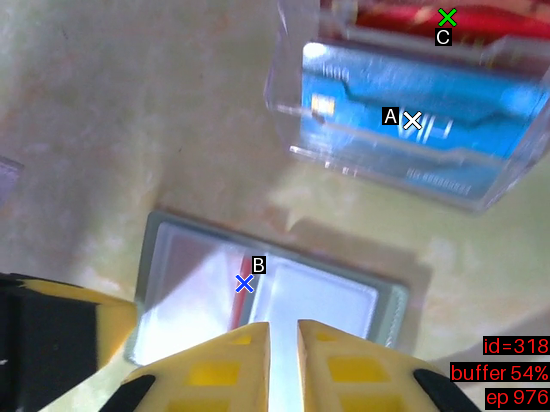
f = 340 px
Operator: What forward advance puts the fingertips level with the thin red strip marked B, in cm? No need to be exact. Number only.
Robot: 8
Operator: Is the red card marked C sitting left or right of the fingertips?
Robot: right
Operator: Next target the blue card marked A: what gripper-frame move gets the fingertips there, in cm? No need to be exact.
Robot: right: 5, up: 5, forward: 7
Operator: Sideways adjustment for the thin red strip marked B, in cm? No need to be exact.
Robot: left: 2
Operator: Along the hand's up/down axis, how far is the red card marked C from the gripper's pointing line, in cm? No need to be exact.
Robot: up: 8
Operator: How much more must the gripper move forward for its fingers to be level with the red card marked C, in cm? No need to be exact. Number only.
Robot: 7
